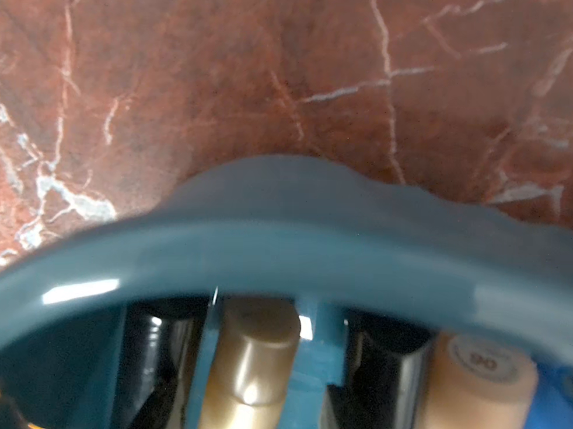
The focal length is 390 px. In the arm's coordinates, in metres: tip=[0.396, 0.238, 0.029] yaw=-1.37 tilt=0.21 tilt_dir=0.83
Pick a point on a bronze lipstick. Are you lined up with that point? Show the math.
Bronze lipstick: at (248, 383)
Going straight down, the gripper lands at: (250, 400)
Gap right in the image ≈ -0.001 m
Gap up in the image ≈ 0.005 m
Image right, in the arm's axes = (cos(yaw), sin(yaw)) = (cos(-1.37), sin(-1.37)) = (0.199, -0.980)
Image up, in the arm's axes = (-sin(yaw), cos(yaw)) = (0.980, 0.199)
Move = gap right * image right + gap up * image up = -0.001 * (0.199, -0.980) + 0.005 * (0.980, 0.199) = (0.005, 0.002) m
Target = tip + move = (0.396, 0.238) + (0.005, 0.002) = (0.401, 0.240) m
Length of the move = sqrt(0.005^2 + 0.002^2) = 0.005 m
Lined up (within 0.02 m)? 0.005 < 0.02, so yes
